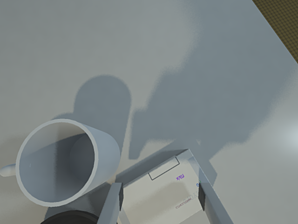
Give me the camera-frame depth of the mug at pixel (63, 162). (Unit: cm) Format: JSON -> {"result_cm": 20}
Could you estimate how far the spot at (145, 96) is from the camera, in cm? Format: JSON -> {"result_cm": 23}
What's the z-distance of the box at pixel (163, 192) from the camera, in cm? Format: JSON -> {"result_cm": 17}
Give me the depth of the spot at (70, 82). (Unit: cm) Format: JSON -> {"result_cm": 24}
